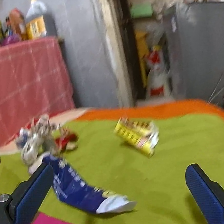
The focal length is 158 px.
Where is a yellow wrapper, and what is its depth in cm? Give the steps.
Position in the image: (137, 136)
Edges: (119, 119), (157, 144)
Size in the image = sqrt((157 - 119)^2 + (144 - 119)^2) = 45 px
Actual size ≈ 6.4 cm
Distance = focal length * actual size / size in the image = 158 * 6.4 / 45 = 22.5 cm
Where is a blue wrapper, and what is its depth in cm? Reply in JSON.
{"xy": [80, 188], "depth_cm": 17.5}
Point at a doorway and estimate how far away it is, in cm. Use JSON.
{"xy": [152, 37], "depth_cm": 146.8}
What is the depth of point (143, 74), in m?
1.570
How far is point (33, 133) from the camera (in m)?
0.255
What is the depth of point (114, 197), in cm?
14.3
